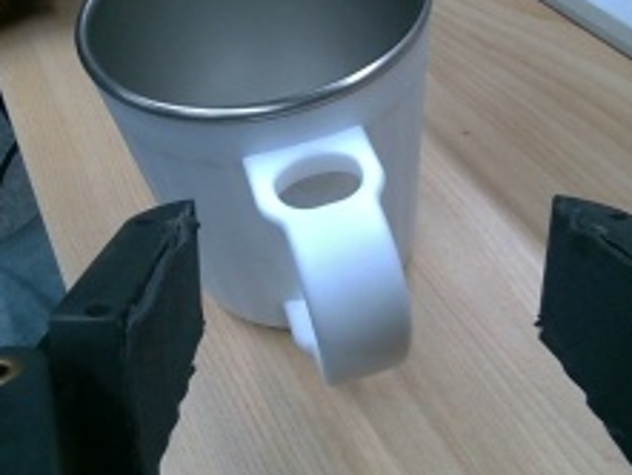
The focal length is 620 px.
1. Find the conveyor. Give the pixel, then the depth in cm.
I can't spot any conveyor.
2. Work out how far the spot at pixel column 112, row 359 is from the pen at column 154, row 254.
This photo doesn't show any pen.
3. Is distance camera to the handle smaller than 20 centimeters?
Yes
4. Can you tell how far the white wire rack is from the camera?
I can't tell, because I don't see any white wire rack.
